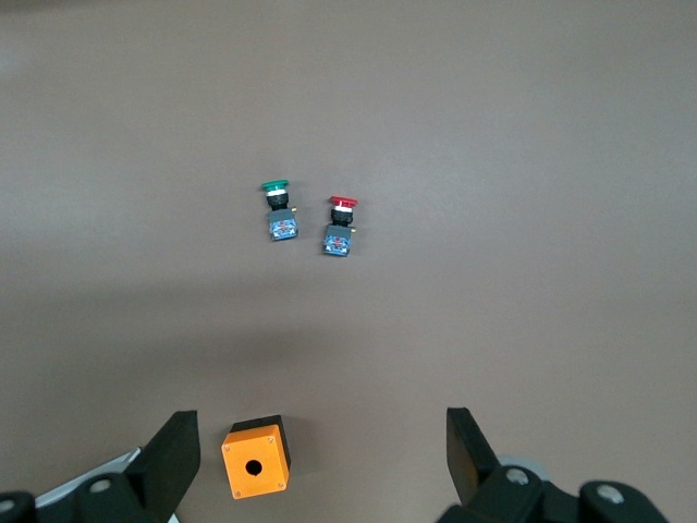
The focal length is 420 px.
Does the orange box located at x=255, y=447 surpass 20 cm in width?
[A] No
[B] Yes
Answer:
A
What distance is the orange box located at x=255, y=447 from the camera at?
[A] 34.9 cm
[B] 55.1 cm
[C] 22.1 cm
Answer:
B
